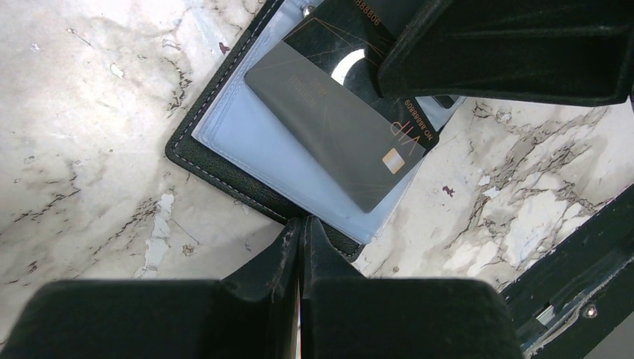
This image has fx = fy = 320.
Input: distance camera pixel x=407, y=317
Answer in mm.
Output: 32 mm
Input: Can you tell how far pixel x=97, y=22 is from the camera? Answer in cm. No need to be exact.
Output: 11 cm
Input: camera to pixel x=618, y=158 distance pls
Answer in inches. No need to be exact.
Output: 9 in
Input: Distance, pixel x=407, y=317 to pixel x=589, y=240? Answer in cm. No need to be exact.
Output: 29 cm
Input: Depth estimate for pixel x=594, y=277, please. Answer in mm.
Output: 252 mm
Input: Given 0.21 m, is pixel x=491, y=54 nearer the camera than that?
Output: yes
